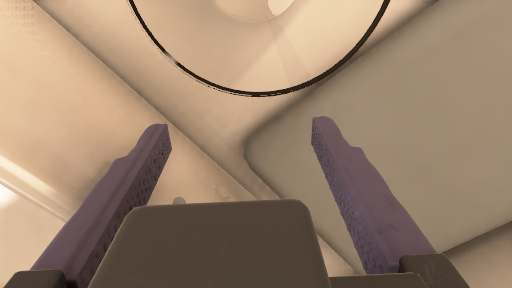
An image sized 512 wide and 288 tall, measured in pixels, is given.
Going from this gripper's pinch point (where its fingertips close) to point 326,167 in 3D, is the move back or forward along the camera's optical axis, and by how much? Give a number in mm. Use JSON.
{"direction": "back", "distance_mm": 33}

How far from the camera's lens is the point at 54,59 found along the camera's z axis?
0.577ft

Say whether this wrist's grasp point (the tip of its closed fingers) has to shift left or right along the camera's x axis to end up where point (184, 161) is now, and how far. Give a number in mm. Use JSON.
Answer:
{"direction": "left", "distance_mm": 45}

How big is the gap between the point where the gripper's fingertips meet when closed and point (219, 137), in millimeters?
88

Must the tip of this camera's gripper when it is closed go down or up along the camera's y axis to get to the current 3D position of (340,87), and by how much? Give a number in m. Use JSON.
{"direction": "up", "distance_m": 0.033}

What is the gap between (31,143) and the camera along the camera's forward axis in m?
0.133

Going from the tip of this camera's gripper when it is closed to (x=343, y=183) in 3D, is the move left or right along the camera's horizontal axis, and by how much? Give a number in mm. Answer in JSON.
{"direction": "right", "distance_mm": 42}

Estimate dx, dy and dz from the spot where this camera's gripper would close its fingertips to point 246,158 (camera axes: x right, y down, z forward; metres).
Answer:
(0.001, 0.017, 0.065)

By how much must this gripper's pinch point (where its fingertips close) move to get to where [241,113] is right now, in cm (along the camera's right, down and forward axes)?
(-0.3, -1.9, 7.4)

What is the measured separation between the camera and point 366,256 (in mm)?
90

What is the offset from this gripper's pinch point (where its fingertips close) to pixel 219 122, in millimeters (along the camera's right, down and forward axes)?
(-22, -12, 77)

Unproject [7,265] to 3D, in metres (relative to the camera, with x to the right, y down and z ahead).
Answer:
(-0.257, 0.125, 0.304)

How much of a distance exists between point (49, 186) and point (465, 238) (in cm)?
32.8

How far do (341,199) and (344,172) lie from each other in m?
0.011

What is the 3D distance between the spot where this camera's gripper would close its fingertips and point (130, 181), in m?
0.070

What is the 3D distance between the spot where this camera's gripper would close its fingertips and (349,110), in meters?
0.084

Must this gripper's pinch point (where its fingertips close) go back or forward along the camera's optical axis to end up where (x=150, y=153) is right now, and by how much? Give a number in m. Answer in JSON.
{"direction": "back", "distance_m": 0.033}

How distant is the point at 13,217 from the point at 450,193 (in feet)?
1.268

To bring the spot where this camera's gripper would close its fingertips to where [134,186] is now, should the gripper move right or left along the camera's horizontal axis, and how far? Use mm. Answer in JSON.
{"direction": "left", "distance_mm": 39}

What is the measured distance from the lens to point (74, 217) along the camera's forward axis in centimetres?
9.6
